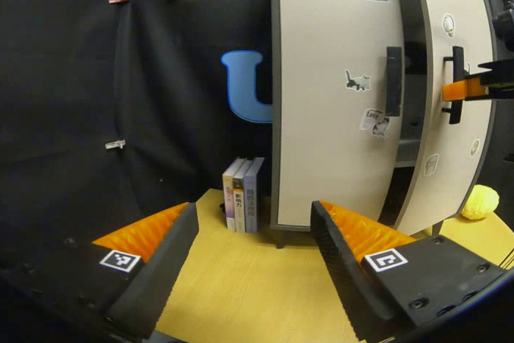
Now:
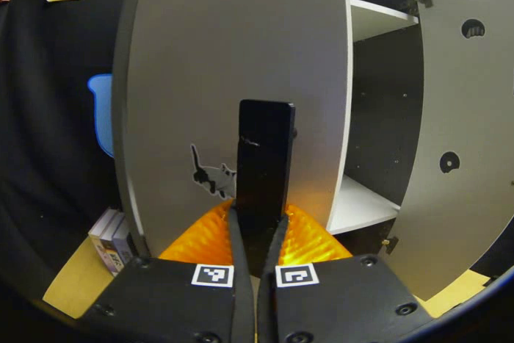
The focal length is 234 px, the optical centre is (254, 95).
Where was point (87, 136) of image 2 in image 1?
[219, 102]
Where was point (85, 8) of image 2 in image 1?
[208, 0]
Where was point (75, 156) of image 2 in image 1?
[209, 116]
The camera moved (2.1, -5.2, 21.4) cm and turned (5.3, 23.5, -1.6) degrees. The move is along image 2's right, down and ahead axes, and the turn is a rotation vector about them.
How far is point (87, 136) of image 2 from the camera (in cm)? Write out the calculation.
In image 1: (219, 102)
Lens distortion: too large to triangulate
Depth by eye ≈ 57.8 cm
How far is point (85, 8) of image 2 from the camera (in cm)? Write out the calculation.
In image 1: (208, 0)
Lens distortion: too large to triangulate
Depth by eye ≈ 55.4 cm
